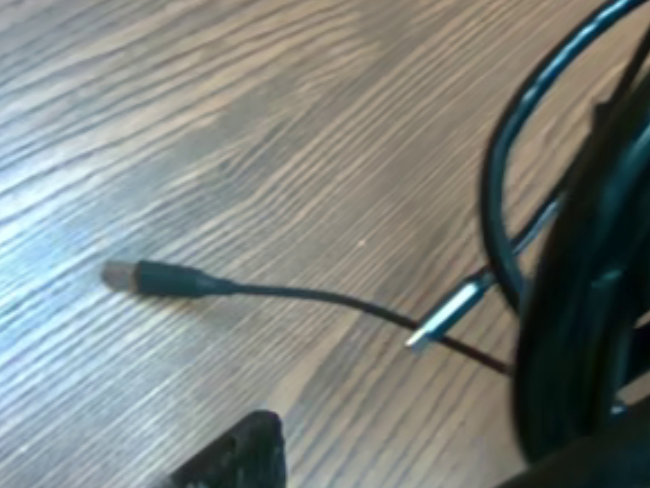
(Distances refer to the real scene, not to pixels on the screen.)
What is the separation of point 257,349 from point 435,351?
88 millimetres

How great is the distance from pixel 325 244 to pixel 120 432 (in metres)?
0.115

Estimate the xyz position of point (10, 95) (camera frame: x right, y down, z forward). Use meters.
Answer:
(-0.122, -0.060, 0.321)

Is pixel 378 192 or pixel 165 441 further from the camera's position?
pixel 378 192

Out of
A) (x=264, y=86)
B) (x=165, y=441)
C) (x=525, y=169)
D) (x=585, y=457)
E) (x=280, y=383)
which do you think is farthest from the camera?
(x=525, y=169)

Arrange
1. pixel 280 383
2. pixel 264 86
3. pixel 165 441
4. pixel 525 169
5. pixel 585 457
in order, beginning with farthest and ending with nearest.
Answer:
pixel 525 169 → pixel 264 86 → pixel 280 383 → pixel 165 441 → pixel 585 457

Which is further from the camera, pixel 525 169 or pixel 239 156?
pixel 525 169

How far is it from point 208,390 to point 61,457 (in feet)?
0.183

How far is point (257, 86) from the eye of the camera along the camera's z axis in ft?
1.180

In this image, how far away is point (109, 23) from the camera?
0.341 meters

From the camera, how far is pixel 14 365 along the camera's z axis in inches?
11.84

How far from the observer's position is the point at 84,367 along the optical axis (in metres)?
0.309

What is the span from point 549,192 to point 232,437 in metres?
0.355

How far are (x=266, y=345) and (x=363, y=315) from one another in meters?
0.048

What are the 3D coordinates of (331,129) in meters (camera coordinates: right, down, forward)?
(0.004, -0.057, 0.369)

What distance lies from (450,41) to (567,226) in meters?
0.347

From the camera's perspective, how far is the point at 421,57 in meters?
0.399

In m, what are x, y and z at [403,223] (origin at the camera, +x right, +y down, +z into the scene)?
(0.041, -0.010, 0.372)

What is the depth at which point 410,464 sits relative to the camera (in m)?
0.346

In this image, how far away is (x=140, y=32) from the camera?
1.133 ft

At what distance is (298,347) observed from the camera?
33.9 centimetres

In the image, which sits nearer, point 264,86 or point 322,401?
point 322,401

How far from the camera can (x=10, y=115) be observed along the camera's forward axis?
12.56 inches
